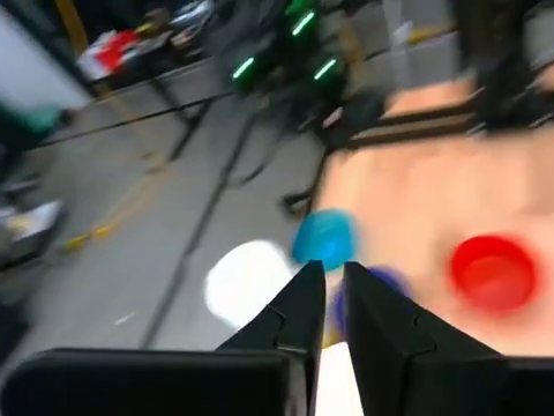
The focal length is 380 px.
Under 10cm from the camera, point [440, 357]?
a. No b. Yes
b. Yes
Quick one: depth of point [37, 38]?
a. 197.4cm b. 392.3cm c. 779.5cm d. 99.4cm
b. 392.3cm
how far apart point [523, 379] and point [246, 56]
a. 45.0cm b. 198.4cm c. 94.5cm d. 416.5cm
a. 45.0cm
